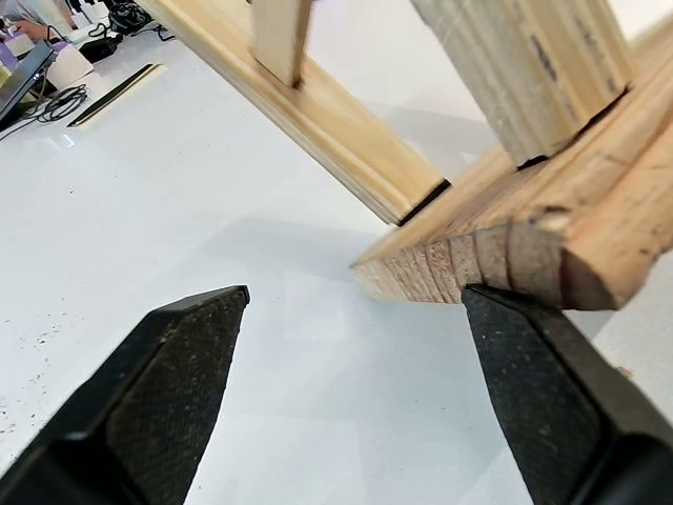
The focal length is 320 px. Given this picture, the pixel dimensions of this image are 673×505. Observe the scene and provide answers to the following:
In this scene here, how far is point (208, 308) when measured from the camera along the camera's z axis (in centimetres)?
7.7

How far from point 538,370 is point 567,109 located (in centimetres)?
6.8

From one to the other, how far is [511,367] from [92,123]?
69.9cm

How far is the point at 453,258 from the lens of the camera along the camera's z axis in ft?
0.313

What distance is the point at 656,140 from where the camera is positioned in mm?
70

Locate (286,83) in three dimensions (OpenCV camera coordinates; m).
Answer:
(-0.028, -0.091, 0.154)

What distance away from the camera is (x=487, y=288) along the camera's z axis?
8.5cm

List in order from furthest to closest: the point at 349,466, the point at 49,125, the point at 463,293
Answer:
the point at 49,125
the point at 349,466
the point at 463,293

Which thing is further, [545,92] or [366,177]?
[366,177]

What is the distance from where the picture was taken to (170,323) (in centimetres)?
6.6

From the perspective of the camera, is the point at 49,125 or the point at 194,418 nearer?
the point at 194,418

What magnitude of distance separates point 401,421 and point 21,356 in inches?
10.67

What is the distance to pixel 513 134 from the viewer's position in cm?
9.3

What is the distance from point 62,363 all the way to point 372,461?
218 mm

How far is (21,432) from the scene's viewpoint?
18.7 cm

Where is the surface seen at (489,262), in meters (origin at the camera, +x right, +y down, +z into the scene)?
(0.038, -0.003, 0.085)

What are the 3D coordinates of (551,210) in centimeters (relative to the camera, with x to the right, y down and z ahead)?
(4.4, -1.3, 6.8)

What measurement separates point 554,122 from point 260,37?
127 mm

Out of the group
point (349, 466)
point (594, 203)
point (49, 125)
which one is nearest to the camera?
point (594, 203)

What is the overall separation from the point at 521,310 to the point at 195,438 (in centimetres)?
7.6

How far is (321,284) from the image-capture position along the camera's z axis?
0.212 m

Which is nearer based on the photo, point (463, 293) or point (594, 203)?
point (594, 203)

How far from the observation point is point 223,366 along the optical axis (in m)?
0.086
